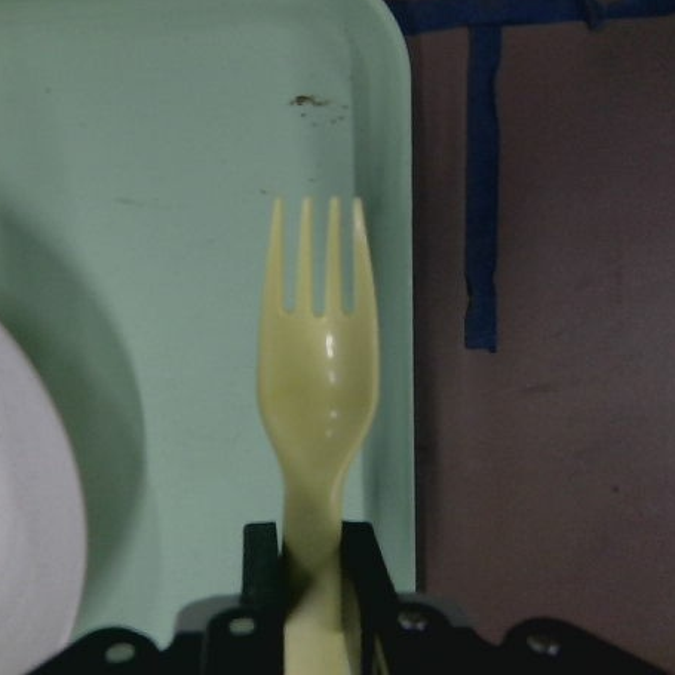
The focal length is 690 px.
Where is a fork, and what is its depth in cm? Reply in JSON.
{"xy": [318, 356], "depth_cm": 15.6}
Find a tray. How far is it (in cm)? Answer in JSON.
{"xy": [80, 137], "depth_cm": 20.7}
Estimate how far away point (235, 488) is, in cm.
23.1
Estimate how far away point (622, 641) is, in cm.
25.3
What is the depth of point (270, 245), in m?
0.169
